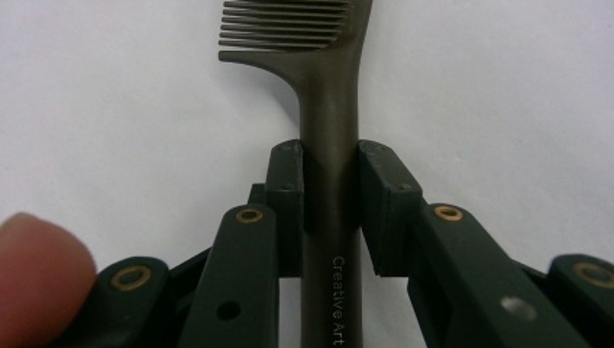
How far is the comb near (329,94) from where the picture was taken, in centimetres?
The comb near (329,94) sits about 10 centimetres away.
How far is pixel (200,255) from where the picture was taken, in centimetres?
Pixel (200,255) sits about 7 centimetres away.
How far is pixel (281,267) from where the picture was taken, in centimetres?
Pixel (281,267) sits about 8 centimetres away.
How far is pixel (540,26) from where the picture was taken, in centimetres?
Pixel (540,26) sits about 12 centimetres away.
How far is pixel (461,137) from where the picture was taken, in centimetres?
Pixel (461,137) sits about 12 centimetres away.
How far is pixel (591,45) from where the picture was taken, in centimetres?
Pixel (591,45) sits about 12 centimetres away.
